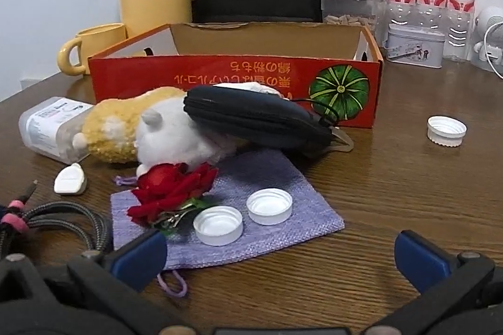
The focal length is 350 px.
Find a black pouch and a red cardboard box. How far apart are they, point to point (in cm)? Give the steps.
Black pouch: pixel (272, 121), depth ≈ 20.0 cm
Red cardboard box: pixel (332, 66), depth ≈ 31.7 cm
Gap across the image ≈ 8.1 cm
Depth gap = 31.7 − 20.0 = 11.7 cm
Distance = √(gap across the image² + depth gap²) = √(8.1² + 11.7²) = 14.2 cm
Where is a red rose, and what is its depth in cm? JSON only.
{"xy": [164, 187], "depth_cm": 18.8}
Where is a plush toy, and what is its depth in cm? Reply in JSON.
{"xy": [107, 136], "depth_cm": 25.0}
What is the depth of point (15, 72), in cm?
113.0
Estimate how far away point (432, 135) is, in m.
0.32
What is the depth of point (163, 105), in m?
0.21
